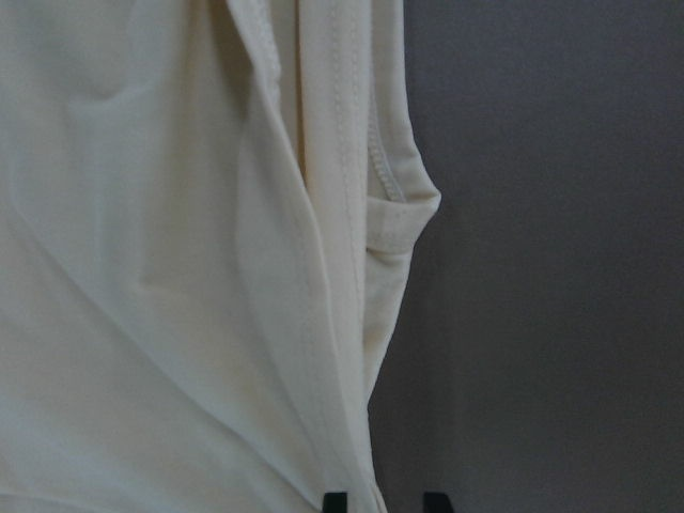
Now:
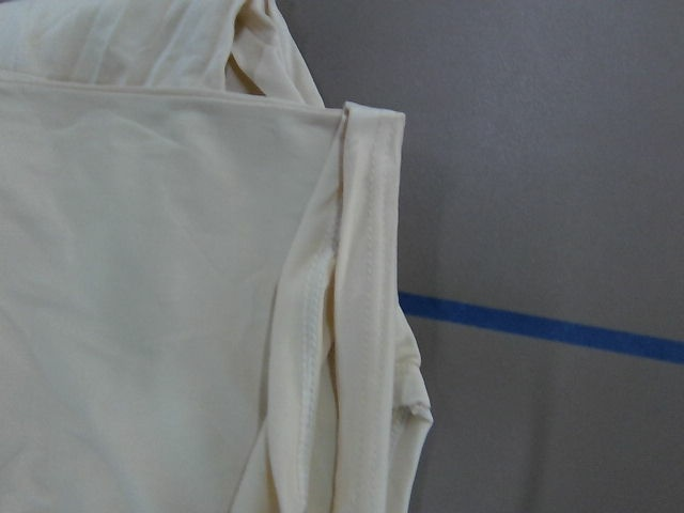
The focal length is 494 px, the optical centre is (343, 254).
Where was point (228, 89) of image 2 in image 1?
out of view
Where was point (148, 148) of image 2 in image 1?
out of view
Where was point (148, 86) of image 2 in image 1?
out of view
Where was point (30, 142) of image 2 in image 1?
out of view
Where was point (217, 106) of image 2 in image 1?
out of view
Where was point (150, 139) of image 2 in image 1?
out of view
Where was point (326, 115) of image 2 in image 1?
out of view
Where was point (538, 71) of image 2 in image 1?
out of view
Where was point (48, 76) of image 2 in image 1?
out of view
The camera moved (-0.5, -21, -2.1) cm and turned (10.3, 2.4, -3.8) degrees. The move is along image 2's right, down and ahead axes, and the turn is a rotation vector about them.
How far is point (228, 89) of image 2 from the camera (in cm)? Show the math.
In image 1: out of view, so can't triangulate
Depth ≈ 24.1 cm
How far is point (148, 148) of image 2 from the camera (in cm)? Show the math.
In image 1: out of view, so can't triangulate
Depth ≈ 23.5 cm
